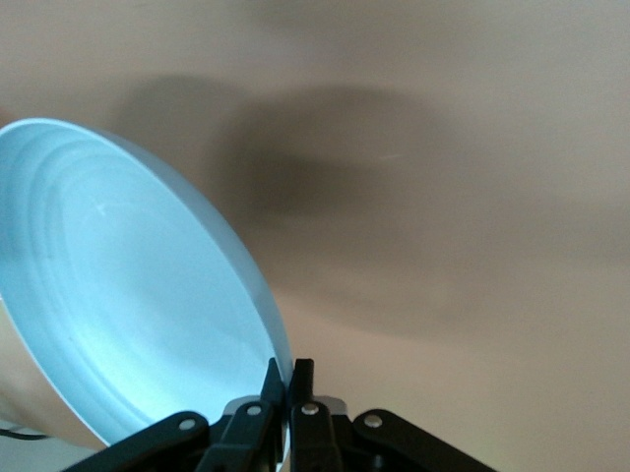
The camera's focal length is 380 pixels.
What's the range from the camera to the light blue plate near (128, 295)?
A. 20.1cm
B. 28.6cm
A. 20.1cm
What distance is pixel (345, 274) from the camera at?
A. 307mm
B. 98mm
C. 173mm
A. 307mm
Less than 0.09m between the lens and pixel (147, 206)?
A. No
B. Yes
A. No
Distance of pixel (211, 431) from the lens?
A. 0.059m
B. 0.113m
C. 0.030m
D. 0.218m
B. 0.113m
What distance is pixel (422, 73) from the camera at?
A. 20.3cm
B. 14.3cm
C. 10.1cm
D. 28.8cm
A. 20.3cm
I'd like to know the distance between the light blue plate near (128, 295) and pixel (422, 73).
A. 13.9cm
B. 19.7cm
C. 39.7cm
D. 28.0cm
B. 19.7cm
